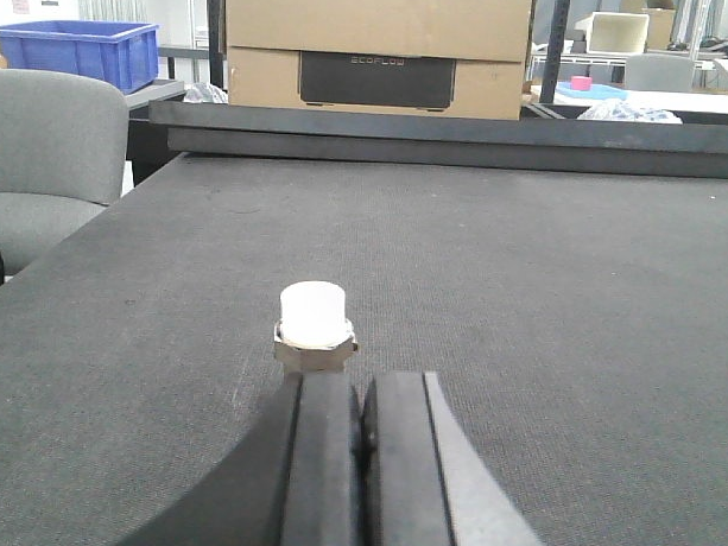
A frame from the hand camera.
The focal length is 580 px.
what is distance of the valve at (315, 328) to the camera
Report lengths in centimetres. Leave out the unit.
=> 28.7
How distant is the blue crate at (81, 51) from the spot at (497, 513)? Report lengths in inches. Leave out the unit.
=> 64.0
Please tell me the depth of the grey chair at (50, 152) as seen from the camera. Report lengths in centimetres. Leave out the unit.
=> 113.0
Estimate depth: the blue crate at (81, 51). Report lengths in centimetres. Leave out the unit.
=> 141.9
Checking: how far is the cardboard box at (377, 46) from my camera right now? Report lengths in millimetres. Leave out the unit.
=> 890
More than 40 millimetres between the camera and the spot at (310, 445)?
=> yep
